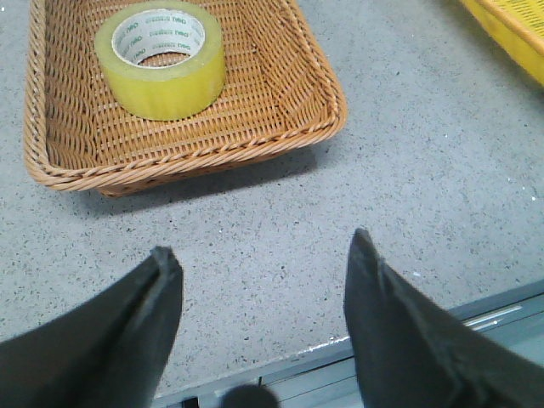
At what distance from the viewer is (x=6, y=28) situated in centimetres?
47.3

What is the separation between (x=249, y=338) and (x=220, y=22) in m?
0.342

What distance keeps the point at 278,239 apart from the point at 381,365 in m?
0.248

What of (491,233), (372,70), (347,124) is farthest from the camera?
(372,70)

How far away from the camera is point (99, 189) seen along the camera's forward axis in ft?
1.109

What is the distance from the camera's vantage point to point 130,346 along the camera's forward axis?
0.080 metres

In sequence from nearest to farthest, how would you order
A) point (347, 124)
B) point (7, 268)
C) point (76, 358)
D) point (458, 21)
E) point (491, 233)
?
point (76, 358) < point (7, 268) < point (491, 233) < point (347, 124) < point (458, 21)

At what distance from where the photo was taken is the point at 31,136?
302mm

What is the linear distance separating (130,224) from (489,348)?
313 millimetres

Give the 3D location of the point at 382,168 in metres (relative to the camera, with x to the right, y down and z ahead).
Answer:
(0.101, -0.015, 0.384)

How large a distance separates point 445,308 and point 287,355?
12.3cm

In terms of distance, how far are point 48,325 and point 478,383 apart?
71mm

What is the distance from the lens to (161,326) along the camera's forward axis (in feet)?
0.310

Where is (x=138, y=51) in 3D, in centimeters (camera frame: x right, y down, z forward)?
(-13.0, -13.0, 40.7)

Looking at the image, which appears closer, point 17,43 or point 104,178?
point 104,178

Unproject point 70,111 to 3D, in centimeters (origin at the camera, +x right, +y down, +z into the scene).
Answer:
(-17.3, -6.3, 36.1)

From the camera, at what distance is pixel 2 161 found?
372 mm

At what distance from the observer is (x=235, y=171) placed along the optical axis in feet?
1.231

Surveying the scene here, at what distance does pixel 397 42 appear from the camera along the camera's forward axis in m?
0.484

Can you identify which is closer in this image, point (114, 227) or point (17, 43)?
point (114, 227)

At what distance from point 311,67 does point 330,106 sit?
5.1 cm

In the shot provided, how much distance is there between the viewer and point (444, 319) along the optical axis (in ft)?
0.259

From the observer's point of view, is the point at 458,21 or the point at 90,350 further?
the point at 458,21
